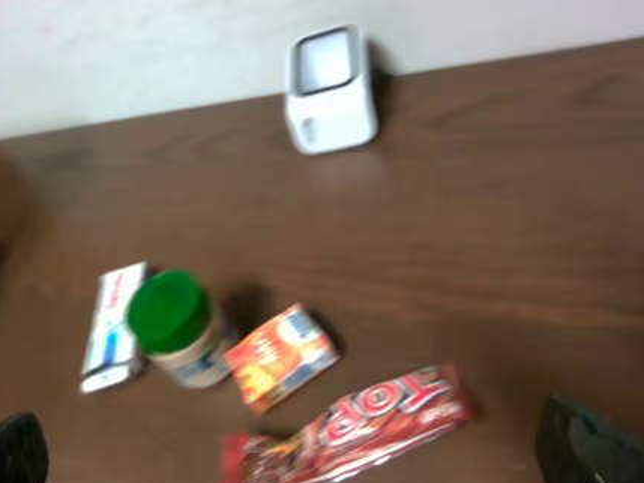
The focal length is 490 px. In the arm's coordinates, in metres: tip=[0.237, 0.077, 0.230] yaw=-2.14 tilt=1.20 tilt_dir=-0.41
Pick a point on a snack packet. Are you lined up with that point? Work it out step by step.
Snack packet: at (386, 419)
Spot straight below the gripper: below the picture
Error right in the picture ≈ -0.013 m
Error up in the picture ≈ 0.101 m
Picture right, in the arm's axes = (cos(yaw), sin(yaw)) = (cos(-2.14), sin(-2.14)) = (-0.539, -0.842)
Picture up, in the arm's axes = (-sin(yaw), cos(yaw)) = (0.842, -0.539)
Move = error right × picture right + error up × picture up = -0.013 × (-0.539, -0.842) + 0.101 × (0.842, -0.539) = (0.092, -0.043) m
New position = tip + move = (0.237, 0.077) + (0.092, -0.043) = (0.329, 0.034) m
Length of the move = √(0.092² + (-0.043)²) = 0.102 m
Lined up (within 0.02 m)? 0.102 ≥ 0.02, so no
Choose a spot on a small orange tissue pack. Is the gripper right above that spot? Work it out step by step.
Small orange tissue pack: at (287, 353)
Spot straight below the gripper: below the picture
Error right in the picture ≈ -0.077 m
Error up in the picture ≈ 0.161 m
Picture right, in the arm's axes = (cos(yaw), sin(yaw)) = (cos(-2.14), sin(-2.14)) = (-0.539, -0.842)
Picture up, in the arm's axes = (-sin(yaw), cos(yaw)) = (0.842, -0.539)
Move = error right × picture right + error up × picture up = -0.077 × (-0.539, -0.842) + 0.161 × (0.842, -0.539) = (0.177, -0.022) m
New position = tip + move = (0.237, 0.077) + (0.177, -0.022) = (0.414, 0.055) m
Length of the move = √(0.177² + (-0.022)²) = 0.178 m
Lined up (within 0.02 m)? 0.178 ≥ 0.02, so no
